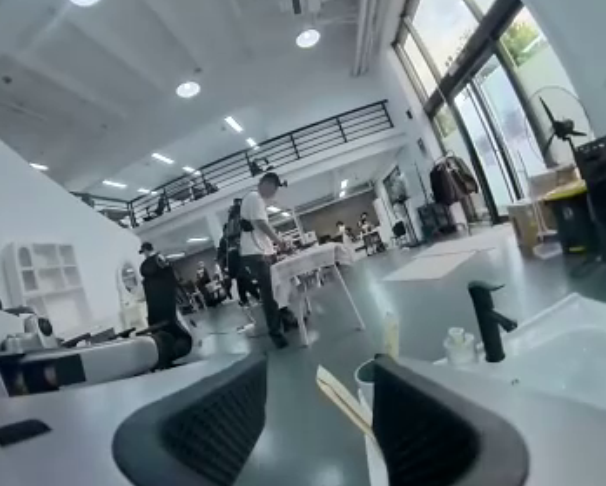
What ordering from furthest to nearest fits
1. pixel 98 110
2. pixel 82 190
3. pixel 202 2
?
pixel 82 190
pixel 98 110
pixel 202 2

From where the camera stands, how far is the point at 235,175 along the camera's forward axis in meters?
6.196

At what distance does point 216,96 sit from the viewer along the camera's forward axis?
5881 millimetres

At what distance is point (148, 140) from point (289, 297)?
22.202ft

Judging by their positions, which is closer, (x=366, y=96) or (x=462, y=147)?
(x=462, y=147)

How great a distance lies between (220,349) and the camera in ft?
9.430

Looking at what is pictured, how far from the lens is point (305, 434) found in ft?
3.579

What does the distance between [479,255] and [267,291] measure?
7.843 ft

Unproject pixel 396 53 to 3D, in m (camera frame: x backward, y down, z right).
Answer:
(-4.555, -4.007, 1.932)

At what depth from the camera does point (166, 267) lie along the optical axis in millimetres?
1883

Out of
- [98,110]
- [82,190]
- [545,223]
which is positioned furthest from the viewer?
[82,190]

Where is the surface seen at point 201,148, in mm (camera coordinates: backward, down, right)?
(-7194, -2730, -3015)

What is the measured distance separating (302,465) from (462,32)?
4.768 m

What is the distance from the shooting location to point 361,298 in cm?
292.1

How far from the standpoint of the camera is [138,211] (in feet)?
21.570

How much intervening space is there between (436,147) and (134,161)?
7.865 metres

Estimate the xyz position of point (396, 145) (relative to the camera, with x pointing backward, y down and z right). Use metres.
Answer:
(-5.529, -2.227, 2.119)

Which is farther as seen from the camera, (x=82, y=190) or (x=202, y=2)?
(x=82, y=190)

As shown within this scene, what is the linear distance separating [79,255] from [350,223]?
611.8 cm

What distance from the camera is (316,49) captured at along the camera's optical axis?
5.263 m

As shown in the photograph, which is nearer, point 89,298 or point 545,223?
point 545,223

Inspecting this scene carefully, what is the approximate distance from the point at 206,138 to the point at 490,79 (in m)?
6.801

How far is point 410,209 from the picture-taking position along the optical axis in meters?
5.311
